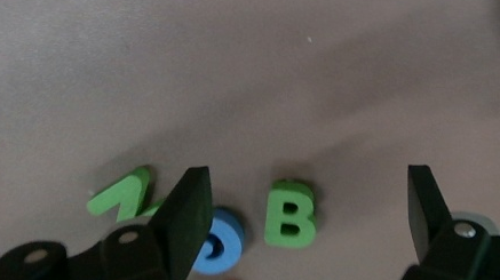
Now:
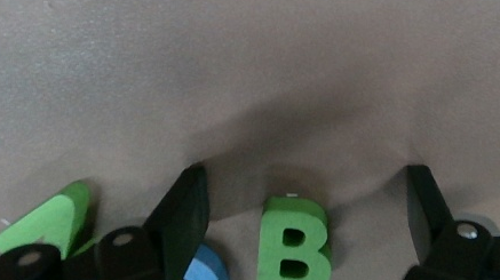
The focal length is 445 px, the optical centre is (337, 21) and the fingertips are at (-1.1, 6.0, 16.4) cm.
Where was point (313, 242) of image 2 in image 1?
[303, 212]
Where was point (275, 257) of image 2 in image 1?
[277, 222]
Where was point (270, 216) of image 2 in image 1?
[274, 193]
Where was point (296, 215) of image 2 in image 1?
[292, 193]
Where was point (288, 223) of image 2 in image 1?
[286, 199]
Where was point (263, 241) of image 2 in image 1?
[269, 210]
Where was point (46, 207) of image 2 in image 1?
[121, 183]
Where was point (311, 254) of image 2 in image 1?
[302, 220]
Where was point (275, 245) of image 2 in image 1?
[277, 213]
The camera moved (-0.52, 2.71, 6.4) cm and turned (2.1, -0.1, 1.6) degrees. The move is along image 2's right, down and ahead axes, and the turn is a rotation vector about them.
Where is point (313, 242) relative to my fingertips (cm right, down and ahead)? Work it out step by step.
Match in image 1: (303, 212)
Lens distortion: small
Corrected for the turn = (303, 212) rotated by (-2.1, 0.1, -1.6) degrees = (309, 232)
Parallax in y = 232 - 242 = -10 px
Pixels from centre = 232 - 21 = 211 px
Depth = (focal length * move down - pixels from centre * move ahead) / parallax = (445 * 2.71 - 211 * 6.4) / (-10) = (1205.95 - 1350.4) / (-10) = -144.45 / (-10) = 14.4 cm
Right of the camera ~ -0.8 cm
Down from the camera ~ 7.3 cm
From the fingertips = (right, down, depth) - fingertips = (-0.8, 7.3, 14.4) - (-1.1, 6.0, 16.4) = (0.3, 1.3, -2.0) cm
Would closing now pinch that exact spot? yes
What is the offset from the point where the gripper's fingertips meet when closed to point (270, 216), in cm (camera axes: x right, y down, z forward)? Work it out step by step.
Match in image 1: (274, 193)
Lens distortion: small
Corrected for the turn = (274, 193) rotated by (-2.1, 0.1, -1.6) degrees = (279, 214)
Parallax in x = 279 - 270 = 9 px, too small to triangulate
Depth ~ 14.5 cm
Right of the camera = (x - centre x) * depth / focal length = (270 - 337) * 14.5 / 445 = -2.2 cm
Down from the camera = (y - centre y) * depth / focal length = (216 - 21) * 14.5 / 445 = 6.4 cm
From the fingertips = (right, down, depth) - fingertips = (-2.2, 6.4, 14.5) - (-1.1, 6.0, 16.4) = (-1.1, 0.4, -1.9) cm
Would closing now pinch that exact spot? yes
